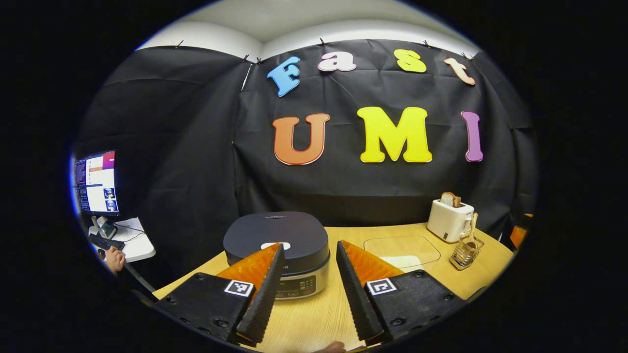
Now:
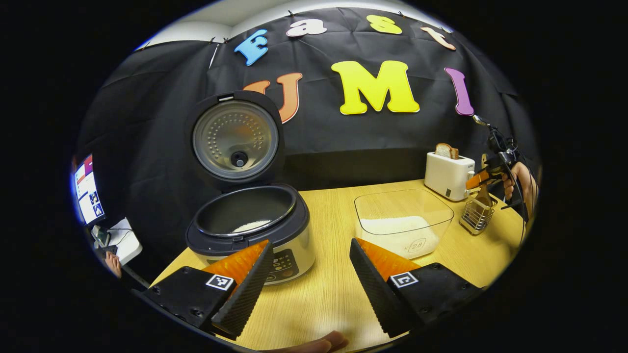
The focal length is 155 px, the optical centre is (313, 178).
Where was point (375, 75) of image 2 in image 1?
[395, 123]
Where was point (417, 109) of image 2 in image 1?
[429, 159]
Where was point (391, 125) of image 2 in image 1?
[404, 174]
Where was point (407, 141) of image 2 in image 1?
[416, 190]
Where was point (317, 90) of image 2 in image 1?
[341, 135]
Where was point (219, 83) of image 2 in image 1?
[250, 110]
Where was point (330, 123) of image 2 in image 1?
[350, 169]
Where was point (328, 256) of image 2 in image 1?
[335, 281]
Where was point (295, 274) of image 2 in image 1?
[310, 296]
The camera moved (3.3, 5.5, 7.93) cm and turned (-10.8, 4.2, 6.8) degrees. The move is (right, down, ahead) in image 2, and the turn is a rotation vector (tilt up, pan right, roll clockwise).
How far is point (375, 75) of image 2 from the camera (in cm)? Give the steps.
Match in image 1: (395, 123)
Lens distortion: too large to triangulate
Depth by eye ≈ 44.3 cm
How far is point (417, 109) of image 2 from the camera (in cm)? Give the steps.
Match in image 1: (429, 159)
Lens distortion: too large to triangulate
Depth by eye ≈ 44.8 cm
